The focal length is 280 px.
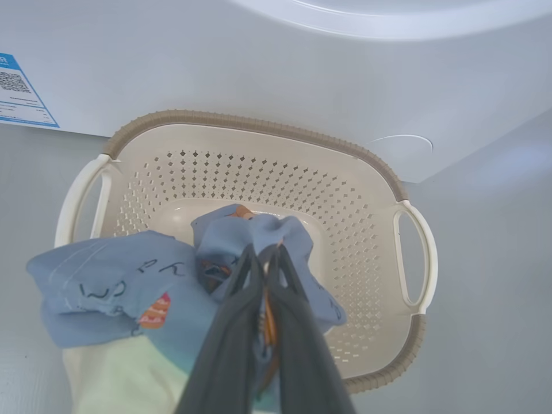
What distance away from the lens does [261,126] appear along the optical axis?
0.263 metres

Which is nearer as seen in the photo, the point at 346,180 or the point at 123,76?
the point at 123,76

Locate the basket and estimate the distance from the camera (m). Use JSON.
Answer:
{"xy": [249, 122], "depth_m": 0.260}

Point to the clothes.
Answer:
[122, 275]

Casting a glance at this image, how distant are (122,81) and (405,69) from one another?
0.237 meters

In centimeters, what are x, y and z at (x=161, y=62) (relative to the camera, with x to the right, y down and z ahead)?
(-9.0, -11.4, 21.8)

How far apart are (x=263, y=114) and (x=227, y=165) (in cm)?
6.6

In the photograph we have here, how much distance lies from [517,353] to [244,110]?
0.534 m

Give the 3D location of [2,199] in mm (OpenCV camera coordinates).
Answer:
(-288, -8, 284)

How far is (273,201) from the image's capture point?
36.1 centimetres

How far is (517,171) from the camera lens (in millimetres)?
584

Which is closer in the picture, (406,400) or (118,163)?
(118,163)

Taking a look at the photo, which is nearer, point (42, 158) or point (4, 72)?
point (4, 72)

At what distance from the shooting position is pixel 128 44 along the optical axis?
7.89 inches

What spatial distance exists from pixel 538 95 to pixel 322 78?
20.6cm

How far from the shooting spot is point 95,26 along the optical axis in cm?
18.5

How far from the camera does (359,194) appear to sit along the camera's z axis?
0.313 meters

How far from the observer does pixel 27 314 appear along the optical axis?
0.260 meters

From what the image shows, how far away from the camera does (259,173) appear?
316 millimetres
